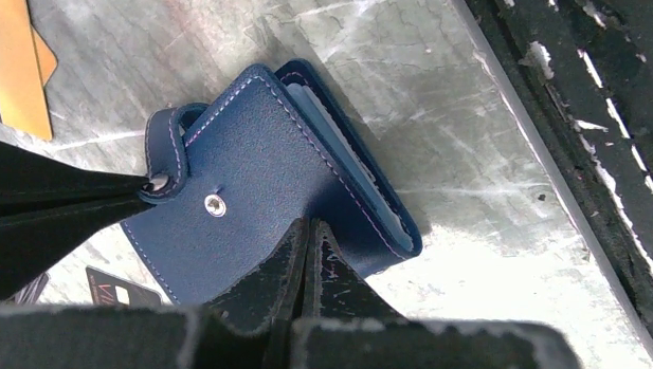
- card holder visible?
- Yes
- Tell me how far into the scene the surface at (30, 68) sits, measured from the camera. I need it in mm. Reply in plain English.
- That's 201 mm.
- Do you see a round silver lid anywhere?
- No
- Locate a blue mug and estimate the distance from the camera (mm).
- I don't see the blue mug anywhere in the frame.
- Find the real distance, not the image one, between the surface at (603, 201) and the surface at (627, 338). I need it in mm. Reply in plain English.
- 47 mm or so.
